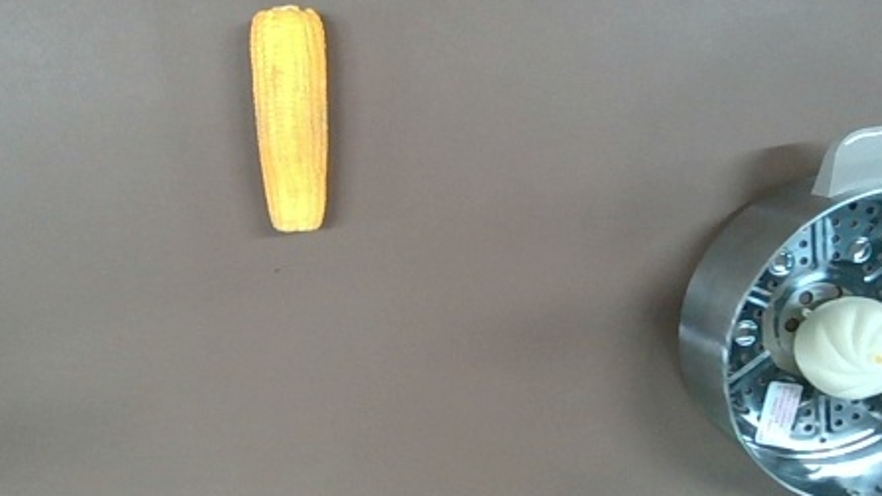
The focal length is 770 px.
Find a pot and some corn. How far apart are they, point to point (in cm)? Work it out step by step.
Pot: at (837, 303), depth ≈ 54.0 cm
Corn: at (287, 36), depth ≈ 50.6 cm
Difference in the image plane ≈ 42.6 cm
Depth difference = 54.0 - 50.6 = 3.4 cm
Distance = √(difference in the image plane² + depth difference²) = √(42.6² + 3.4²) = 42.7 cm
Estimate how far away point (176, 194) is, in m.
0.572
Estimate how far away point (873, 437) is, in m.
0.598
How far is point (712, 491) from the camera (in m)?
0.644
